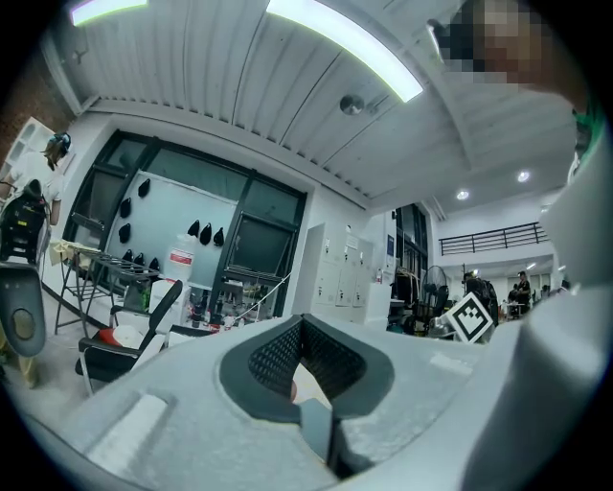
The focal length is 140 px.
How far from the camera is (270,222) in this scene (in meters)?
2.081

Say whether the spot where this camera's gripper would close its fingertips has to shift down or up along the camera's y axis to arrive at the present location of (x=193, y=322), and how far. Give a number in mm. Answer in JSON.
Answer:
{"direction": "down", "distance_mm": 858}

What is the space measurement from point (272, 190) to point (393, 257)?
2983 millimetres

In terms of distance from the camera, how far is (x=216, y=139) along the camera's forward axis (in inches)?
61.69

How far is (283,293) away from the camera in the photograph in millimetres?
2075

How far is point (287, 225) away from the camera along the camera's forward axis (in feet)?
7.251

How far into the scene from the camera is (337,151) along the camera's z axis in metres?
1.833

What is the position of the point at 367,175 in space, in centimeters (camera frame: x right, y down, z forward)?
(104.6, -111.5, 216.4)

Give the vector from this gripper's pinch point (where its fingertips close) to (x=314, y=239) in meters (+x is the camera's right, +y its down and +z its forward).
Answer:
(0.122, -0.104, 1.665)

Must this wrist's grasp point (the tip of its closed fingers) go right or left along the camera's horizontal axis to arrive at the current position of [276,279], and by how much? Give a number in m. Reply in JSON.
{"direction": "left", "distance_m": 0.409}

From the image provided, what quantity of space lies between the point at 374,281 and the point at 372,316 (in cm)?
52.4

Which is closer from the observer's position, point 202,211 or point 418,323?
point 202,211

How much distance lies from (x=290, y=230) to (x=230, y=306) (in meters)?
1.413

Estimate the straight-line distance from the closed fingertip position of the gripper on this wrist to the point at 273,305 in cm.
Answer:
231.8

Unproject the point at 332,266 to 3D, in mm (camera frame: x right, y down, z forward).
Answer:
(327, 259, 1618)

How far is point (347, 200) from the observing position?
101.05 inches

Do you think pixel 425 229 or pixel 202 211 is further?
pixel 425 229

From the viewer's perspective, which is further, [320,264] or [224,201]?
[224,201]

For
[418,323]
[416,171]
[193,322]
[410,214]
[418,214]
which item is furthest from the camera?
[418,214]

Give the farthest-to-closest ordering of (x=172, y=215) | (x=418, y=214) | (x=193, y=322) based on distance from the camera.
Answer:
(x=418, y=214) → (x=172, y=215) → (x=193, y=322)

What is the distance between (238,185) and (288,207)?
88.6cm

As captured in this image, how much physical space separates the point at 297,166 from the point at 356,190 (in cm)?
122.7

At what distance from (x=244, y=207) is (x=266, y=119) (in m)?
1.221

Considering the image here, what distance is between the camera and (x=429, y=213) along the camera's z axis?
543.2cm

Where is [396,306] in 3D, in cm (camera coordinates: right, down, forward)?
(183.9, 126.2, 248.6)

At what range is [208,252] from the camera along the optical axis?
5.620ft

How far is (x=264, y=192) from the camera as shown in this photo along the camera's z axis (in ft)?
7.457
